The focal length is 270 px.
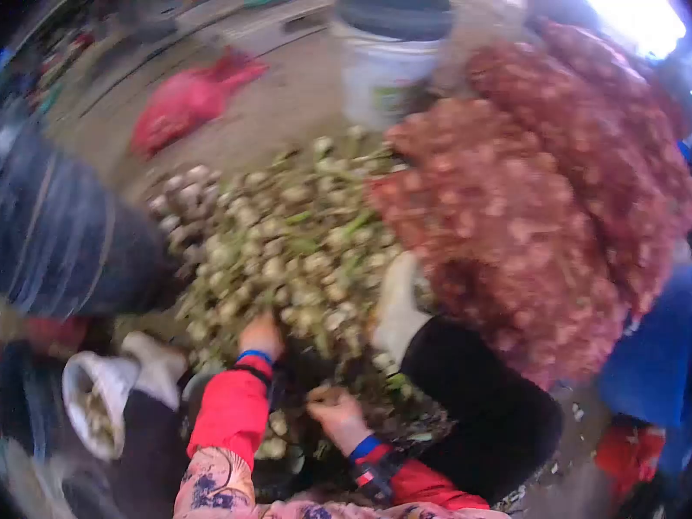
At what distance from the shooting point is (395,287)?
60.1 cm

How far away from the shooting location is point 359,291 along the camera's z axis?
26.12 inches

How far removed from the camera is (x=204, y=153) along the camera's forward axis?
0.763m

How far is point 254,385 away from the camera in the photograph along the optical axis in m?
0.357

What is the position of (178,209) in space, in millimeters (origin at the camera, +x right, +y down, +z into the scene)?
(-511, -156, 694)

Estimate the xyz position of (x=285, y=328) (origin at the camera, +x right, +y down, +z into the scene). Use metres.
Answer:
(-0.137, 0.155, 0.582)

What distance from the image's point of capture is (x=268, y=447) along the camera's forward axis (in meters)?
0.482

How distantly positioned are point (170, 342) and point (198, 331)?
0.127 metres

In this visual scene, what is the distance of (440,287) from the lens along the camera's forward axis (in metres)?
0.606

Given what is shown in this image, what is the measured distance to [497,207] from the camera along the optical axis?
16.46 inches

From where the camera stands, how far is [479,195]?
439 millimetres

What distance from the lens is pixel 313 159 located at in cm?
74.3

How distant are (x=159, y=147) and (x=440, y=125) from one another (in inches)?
38.18

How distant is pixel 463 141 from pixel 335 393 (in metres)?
0.512

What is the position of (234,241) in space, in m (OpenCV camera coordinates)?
(-0.276, -0.047, 0.626)
